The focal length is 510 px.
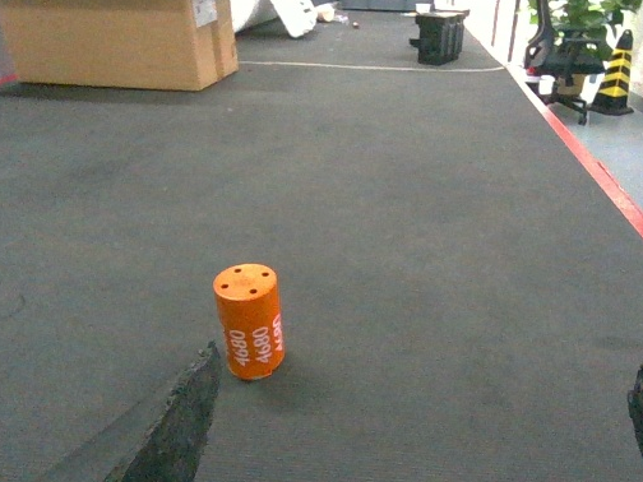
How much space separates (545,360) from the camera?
40.5 centimetres

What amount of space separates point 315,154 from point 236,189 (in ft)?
0.59

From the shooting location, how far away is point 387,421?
14.06 inches

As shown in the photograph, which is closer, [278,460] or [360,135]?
[278,460]

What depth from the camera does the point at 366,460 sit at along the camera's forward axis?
0.33 metres

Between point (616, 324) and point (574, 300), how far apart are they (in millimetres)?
46

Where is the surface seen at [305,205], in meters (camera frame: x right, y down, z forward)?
(-0.020, -0.045, 0.676)

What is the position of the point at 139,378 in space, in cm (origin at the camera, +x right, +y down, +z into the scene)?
(-14.0, 10.7, 40.4)

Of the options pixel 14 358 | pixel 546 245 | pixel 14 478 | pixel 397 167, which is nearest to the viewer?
pixel 14 478

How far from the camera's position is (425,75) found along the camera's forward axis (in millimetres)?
1381

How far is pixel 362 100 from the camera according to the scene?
115.6 centimetres

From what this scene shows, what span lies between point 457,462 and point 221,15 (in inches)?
48.88

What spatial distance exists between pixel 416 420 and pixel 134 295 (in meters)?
0.30

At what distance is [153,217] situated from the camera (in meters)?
0.65

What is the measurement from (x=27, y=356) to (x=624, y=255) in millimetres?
600

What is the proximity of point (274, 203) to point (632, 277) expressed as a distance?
43.5 cm

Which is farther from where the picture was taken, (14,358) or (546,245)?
(546,245)

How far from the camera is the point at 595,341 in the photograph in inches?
16.69

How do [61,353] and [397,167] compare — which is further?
[397,167]

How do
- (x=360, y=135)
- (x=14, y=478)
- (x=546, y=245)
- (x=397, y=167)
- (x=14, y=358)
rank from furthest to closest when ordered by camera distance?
(x=360, y=135) → (x=397, y=167) → (x=546, y=245) → (x=14, y=358) → (x=14, y=478)

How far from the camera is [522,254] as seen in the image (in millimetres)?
556

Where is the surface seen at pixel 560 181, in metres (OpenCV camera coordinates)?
(0.359, -0.089, 0.741)

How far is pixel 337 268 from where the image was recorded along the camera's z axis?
536 mm
